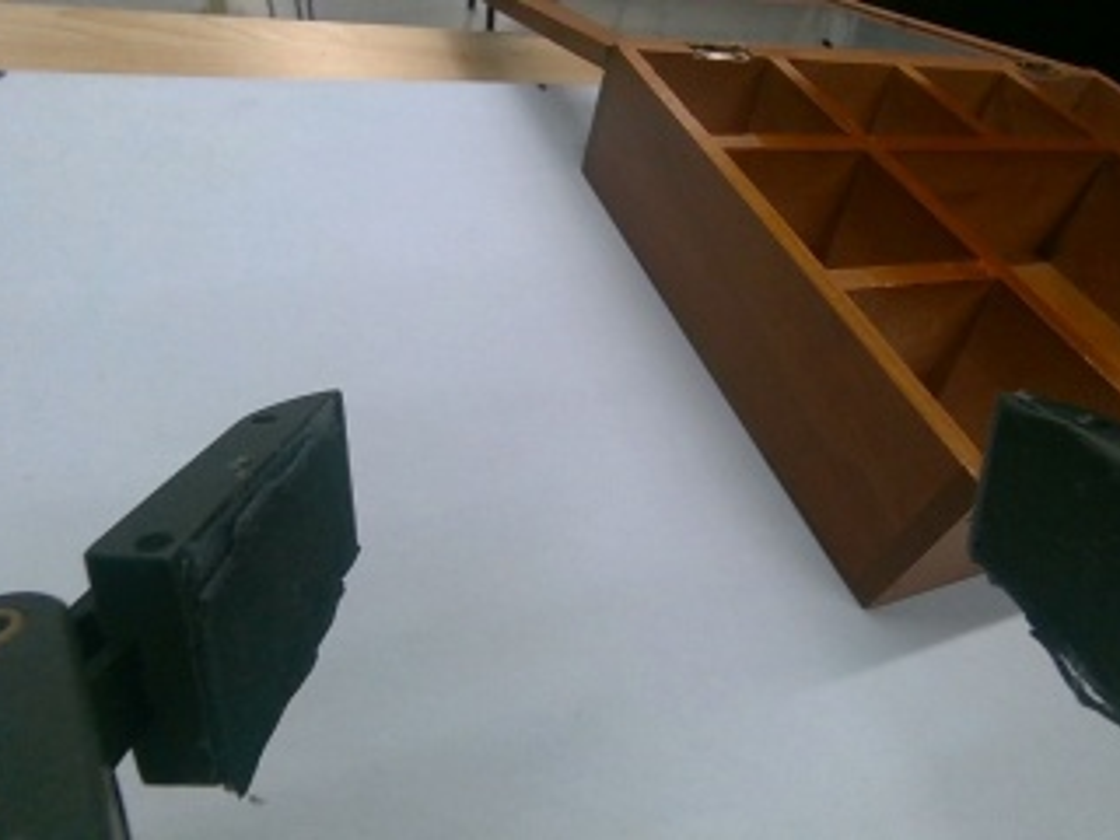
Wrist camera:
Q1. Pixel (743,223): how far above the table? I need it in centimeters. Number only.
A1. 4.6

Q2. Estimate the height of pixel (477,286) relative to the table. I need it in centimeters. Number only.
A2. 0.0

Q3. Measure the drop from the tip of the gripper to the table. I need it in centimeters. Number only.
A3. 7.2

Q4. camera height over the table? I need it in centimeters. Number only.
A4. 15.2

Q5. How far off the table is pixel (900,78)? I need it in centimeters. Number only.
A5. 4.8

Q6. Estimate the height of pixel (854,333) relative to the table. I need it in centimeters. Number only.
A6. 5.1

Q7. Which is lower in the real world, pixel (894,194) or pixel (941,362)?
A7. pixel (941,362)

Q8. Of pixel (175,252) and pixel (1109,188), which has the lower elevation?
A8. pixel (175,252)

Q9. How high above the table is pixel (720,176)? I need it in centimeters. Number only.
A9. 5.0

